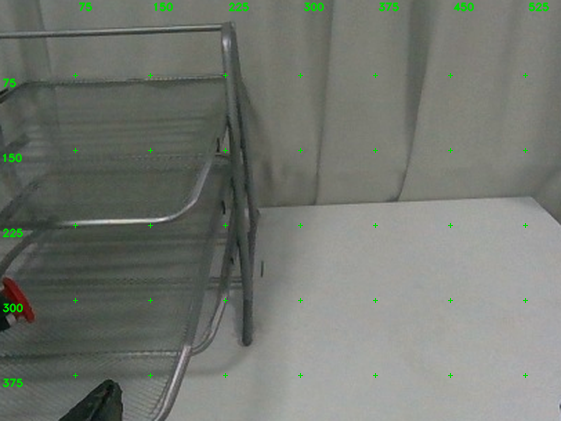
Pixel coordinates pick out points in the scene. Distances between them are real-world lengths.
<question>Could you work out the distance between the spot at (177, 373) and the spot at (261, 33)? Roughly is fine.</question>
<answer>Roughly 446 mm</answer>
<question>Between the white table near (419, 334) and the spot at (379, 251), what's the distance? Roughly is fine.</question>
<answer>Roughly 158 mm</answer>
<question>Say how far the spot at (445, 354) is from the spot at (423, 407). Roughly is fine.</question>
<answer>Roughly 76 mm</answer>
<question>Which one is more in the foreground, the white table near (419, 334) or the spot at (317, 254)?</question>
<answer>The white table near (419, 334)</answer>
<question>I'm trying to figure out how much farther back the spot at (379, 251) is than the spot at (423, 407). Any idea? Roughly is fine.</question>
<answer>Roughly 227 mm</answer>
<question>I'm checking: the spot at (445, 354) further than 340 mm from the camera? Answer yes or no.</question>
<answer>Yes</answer>
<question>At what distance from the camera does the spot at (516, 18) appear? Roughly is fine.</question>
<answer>Roughly 653 mm</answer>
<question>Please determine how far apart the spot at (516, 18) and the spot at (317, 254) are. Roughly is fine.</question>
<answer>Roughly 358 mm</answer>
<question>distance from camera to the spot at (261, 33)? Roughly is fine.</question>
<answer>Roughly 654 mm</answer>
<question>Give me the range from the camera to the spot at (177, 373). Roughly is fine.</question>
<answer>Roughly 328 mm</answer>
